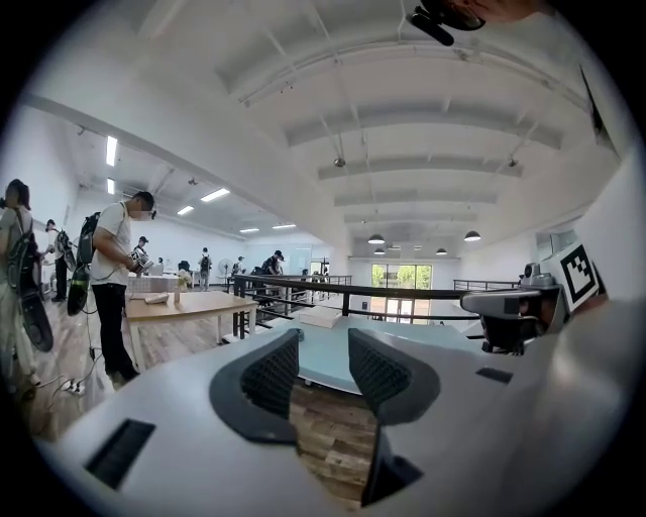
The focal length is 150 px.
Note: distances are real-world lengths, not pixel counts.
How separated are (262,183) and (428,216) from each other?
5.758 m

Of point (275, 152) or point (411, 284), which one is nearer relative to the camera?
point (275, 152)

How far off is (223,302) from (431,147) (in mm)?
4461

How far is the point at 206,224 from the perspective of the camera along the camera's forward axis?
496.6cm

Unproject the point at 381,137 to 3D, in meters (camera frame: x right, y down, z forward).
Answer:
(1.125, -2.404, 2.493)

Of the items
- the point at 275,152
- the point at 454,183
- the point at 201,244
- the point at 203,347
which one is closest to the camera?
the point at 203,347

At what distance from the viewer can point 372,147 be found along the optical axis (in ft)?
9.237

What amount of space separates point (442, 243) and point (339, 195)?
510.8 centimetres

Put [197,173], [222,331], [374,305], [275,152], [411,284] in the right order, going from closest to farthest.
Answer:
1. [197,173]
2. [222,331]
3. [275,152]
4. [411,284]
5. [374,305]

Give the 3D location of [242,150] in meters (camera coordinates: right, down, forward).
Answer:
(-1.147, -1.490, 1.721)

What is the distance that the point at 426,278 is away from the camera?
6.226 metres

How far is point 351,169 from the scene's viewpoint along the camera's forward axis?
3.498 metres

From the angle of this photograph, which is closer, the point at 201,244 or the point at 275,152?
the point at 275,152

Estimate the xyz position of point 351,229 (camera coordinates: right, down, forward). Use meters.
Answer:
(1.251, -1.294, 6.969)

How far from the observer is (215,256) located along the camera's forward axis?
528.6cm

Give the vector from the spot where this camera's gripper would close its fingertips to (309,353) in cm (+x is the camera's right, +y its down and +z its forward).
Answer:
(-7.7, 37.4, 49.5)

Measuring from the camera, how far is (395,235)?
6.419 m

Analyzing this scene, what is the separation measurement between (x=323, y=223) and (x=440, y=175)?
3562 mm

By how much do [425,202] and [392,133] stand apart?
295.9cm

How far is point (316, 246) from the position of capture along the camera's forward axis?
5776mm

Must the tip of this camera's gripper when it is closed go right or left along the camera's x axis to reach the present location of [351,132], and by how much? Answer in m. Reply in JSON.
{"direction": "right", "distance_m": 0.497}

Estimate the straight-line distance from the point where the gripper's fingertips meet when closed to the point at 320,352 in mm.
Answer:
633

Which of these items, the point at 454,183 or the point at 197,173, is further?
the point at 454,183

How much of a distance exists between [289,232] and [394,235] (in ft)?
14.904

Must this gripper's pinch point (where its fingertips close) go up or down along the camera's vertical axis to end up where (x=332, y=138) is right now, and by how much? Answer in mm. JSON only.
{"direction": "up", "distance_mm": 1791}

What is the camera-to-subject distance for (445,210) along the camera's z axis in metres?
4.633

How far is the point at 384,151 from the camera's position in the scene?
2900 mm
